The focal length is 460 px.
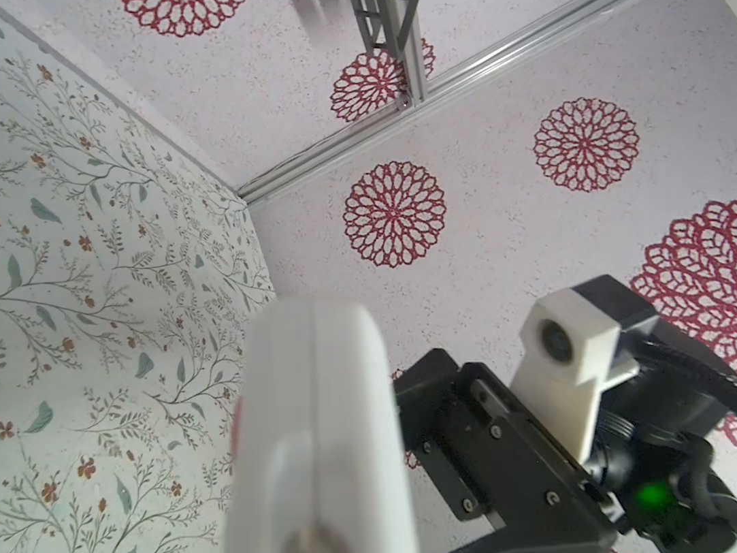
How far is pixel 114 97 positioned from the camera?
23.30 inches

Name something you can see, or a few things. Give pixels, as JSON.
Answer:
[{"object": "remote", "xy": [315, 484]}]

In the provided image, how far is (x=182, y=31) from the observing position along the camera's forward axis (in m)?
0.604

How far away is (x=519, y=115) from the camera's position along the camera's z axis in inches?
36.21

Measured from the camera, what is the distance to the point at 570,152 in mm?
887

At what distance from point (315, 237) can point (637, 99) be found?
2.091 feet

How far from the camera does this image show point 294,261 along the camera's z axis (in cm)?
96.4

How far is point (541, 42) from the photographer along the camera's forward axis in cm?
91.3

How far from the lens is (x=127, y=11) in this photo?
54.6 cm

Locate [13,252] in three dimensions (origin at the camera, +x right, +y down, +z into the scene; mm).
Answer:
(-284, -18, 337)

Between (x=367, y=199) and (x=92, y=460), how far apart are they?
2.354 ft

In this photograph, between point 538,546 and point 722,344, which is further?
point 722,344

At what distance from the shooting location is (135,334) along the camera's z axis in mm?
441

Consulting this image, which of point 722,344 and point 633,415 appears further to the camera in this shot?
point 722,344

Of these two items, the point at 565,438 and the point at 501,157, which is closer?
the point at 565,438

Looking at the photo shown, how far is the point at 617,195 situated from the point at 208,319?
2.378ft

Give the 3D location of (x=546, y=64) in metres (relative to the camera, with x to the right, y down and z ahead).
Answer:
(0.333, -0.378, 0.923)

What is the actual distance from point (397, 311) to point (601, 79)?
54.8cm
